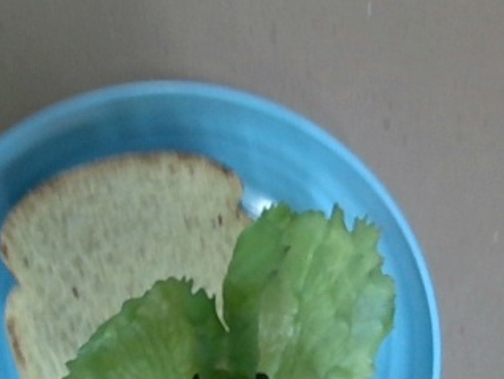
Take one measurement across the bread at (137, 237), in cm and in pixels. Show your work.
Real size ~ 9.8 cm
Edge pixels: (6, 326), (234, 173)
Size in pixels = sqrt((234 - 6)**2 + (326 - 173)**2) = 275 px
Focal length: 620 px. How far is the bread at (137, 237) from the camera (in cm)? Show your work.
Depth = focal length * real size / size in pixels = 620 * 9.8 / 275 = 22.1 cm
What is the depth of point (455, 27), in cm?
25.7
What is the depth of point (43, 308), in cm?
21.6
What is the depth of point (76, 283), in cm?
21.6
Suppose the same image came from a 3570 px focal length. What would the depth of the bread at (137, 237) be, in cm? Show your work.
Depth = focal length * real size / size in pixels = 3570 * 9.8 / 275 = 127.2 cm
